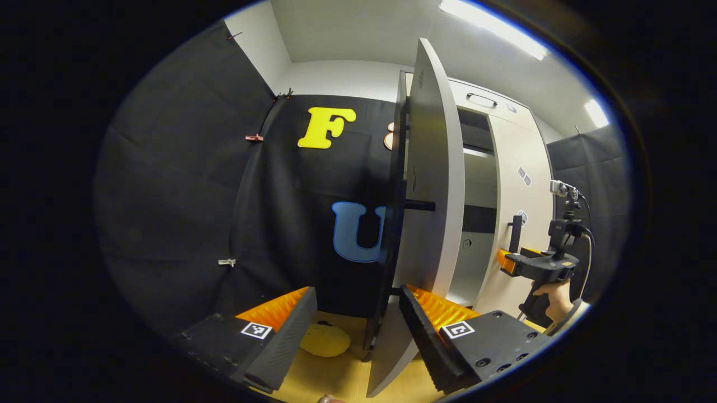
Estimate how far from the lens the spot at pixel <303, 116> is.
Roughly 85.4 centimeters.
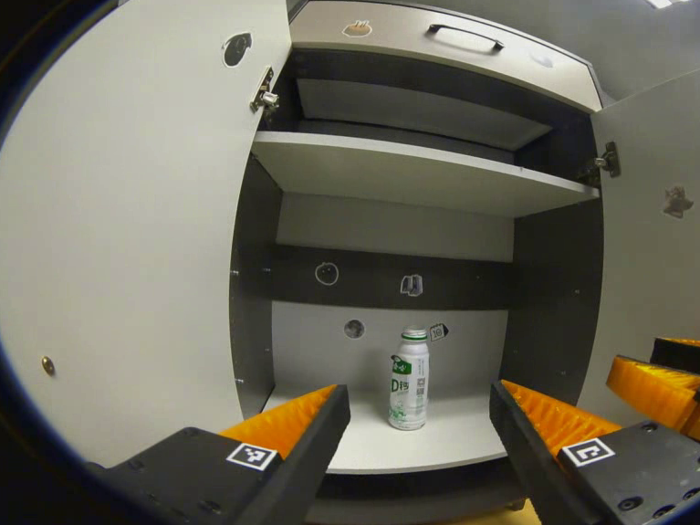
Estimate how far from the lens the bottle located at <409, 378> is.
Roughly 39.1 centimeters.
